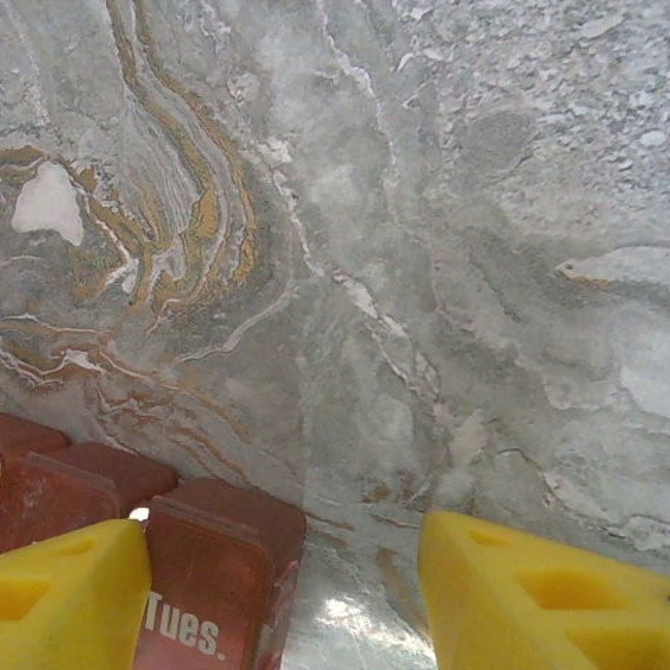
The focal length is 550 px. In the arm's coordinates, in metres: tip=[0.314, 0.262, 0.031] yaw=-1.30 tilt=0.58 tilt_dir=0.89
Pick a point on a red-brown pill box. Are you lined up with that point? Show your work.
Red-brown pill box: at (214, 572)
Going straight down, the gripper lands at: (283, 541)
Error right in the picture: about -0.011 m
Error up in the picture: about -0.005 m
Picture right, in the arm's axes = (cos(yaw), sin(yaw)) = (cos(-1.30), sin(-1.30)) = (0.267, -0.964)
Picture up, in the arm's axes = (-sin(yaw), cos(yaw)) = (0.964, 0.267)
Move = error right * picture right + error up * picture up = -0.011 * (0.267, -0.964) + (-0.005) * (0.964, 0.267) = (-0.008, 0.009) m
Goal = tip + move = (0.314, 0.262) + (-0.008, 0.009) = (0.306, 0.271) m
Distance to move = sqrt((-0.008)^2 + 0.009^2) = 0.012 m
Lined up (within 0.02 m)? 0.012 < 0.02, so yes
